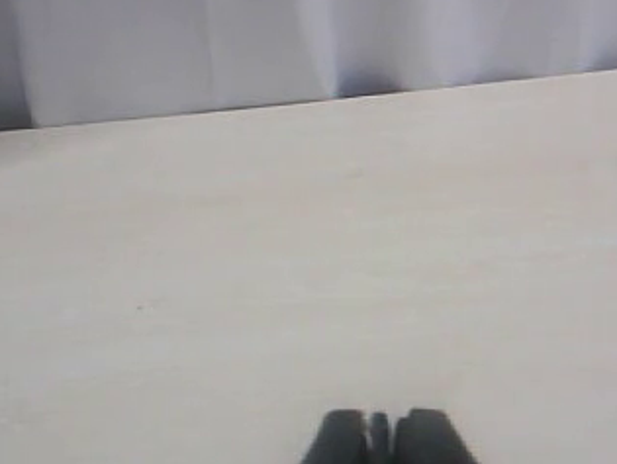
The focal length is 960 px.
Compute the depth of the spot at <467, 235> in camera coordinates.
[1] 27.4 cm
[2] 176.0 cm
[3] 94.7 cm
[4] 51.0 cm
4
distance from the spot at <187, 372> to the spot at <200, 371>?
0.6 cm
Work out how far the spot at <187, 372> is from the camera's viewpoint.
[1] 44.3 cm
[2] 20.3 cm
1
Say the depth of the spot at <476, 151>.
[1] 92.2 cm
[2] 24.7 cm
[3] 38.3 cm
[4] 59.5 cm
4
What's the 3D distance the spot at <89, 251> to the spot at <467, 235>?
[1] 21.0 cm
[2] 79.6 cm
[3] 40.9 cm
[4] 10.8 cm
1
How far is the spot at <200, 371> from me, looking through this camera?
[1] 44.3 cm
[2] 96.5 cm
1
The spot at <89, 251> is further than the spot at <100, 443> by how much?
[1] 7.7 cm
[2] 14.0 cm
2
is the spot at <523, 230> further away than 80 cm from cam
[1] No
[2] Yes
1
